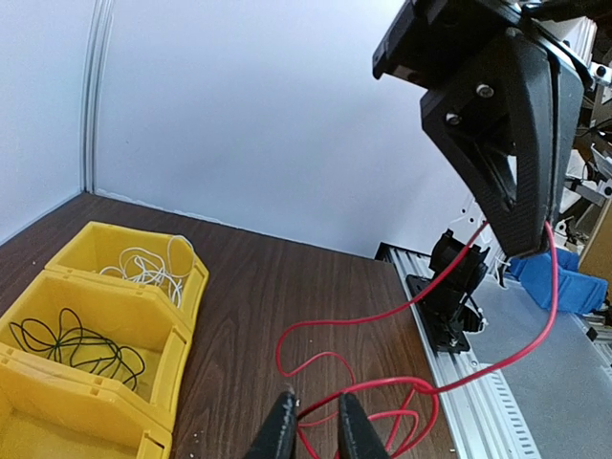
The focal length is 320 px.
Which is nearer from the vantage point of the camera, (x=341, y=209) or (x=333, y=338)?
(x=333, y=338)

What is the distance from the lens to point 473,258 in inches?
16.60

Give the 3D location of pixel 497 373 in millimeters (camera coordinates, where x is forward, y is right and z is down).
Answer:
(405, 277, 203)

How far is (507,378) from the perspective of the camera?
399 mm

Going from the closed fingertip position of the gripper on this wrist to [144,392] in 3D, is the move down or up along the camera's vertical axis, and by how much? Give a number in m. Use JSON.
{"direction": "down", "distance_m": 0.099}

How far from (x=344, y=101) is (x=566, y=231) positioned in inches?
44.08

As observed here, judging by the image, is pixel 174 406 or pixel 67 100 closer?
pixel 174 406

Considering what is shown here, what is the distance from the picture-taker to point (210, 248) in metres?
0.538

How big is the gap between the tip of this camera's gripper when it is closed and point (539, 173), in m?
0.105

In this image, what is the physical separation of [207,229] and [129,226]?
150 mm

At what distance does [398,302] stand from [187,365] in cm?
35.3

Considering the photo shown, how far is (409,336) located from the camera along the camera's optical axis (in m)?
0.453

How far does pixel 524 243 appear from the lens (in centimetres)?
9.4

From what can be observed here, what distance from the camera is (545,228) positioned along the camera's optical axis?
0.292 ft

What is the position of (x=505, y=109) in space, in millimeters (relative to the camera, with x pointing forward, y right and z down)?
(107, 77, -52)

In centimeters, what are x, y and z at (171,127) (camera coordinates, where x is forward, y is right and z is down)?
(58.8, -29.3, -22.8)

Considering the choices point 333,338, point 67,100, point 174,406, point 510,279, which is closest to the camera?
point 174,406

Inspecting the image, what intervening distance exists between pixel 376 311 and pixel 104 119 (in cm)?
67.9

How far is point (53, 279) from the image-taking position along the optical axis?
10.13 inches

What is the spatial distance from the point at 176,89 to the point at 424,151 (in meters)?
0.516

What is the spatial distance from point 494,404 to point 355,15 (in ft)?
2.229

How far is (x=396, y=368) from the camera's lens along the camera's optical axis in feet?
1.271

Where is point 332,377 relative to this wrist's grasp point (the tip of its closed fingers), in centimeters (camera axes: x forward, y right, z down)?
(26.1, 2.0, 10.9)

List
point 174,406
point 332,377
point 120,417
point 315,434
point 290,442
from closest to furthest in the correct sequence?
point 290,442, point 120,417, point 174,406, point 315,434, point 332,377

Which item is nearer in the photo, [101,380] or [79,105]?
[101,380]

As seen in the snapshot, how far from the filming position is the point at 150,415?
0.202 metres

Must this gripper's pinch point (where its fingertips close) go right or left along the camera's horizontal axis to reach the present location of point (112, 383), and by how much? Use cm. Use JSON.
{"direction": "left", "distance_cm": 15.0}
